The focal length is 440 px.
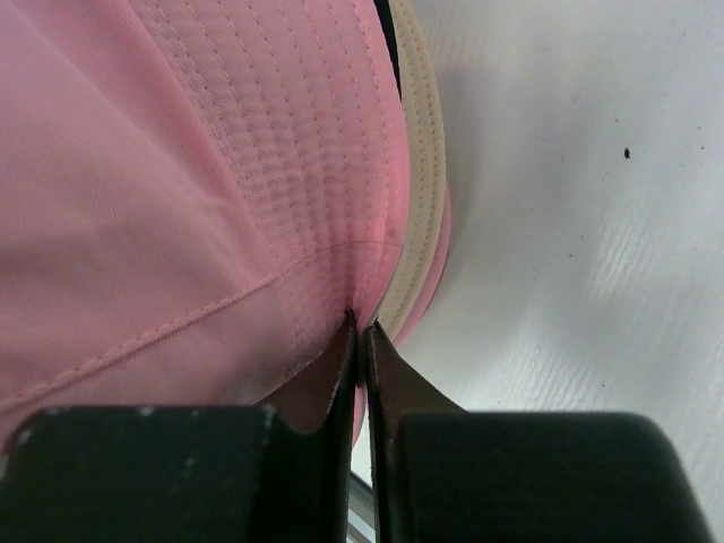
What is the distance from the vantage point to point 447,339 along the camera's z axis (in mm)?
235

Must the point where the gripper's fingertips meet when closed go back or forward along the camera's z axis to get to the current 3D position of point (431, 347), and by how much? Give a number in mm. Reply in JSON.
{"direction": "forward", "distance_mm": 91}

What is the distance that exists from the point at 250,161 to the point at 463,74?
0.146 meters

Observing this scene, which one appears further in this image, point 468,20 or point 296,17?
point 468,20

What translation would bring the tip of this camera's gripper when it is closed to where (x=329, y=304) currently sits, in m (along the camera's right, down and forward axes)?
(-0.009, -0.005, -0.003)

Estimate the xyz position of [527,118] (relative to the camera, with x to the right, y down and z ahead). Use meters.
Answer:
(0.079, -0.072, 0.208)

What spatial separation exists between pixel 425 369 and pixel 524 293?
6.9cm

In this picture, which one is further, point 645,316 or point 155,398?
point 645,316

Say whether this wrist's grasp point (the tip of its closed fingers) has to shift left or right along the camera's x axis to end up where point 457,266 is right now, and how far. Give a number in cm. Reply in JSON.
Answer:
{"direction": "right", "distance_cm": 5.1}

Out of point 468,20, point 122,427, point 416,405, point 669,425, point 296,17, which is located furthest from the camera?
point 468,20

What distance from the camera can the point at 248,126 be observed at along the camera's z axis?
0.416 feet

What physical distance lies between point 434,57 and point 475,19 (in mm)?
26

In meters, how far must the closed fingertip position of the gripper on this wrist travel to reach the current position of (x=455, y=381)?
0.106

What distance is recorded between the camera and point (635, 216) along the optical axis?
0.183 meters

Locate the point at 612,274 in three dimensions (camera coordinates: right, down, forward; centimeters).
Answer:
(10.8, 0.2, 18.8)

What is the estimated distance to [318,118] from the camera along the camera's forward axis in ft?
0.429

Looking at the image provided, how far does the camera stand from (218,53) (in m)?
0.119

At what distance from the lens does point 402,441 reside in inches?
1.63

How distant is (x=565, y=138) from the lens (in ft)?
0.651

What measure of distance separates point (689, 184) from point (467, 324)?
4.42 inches

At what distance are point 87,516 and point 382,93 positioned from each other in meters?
0.128

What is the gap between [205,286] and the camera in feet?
0.436

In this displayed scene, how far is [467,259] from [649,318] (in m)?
0.084

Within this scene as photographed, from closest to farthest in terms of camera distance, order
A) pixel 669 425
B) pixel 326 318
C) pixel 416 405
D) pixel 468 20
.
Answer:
pixel 416 405 < pixel 326 318 < pixel 669 425 < pixel 468 20

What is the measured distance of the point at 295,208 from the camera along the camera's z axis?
0.138 m

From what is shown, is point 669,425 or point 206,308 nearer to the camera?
point 206,308

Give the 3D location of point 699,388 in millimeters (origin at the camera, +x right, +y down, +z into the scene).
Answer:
(134, 48, 171)
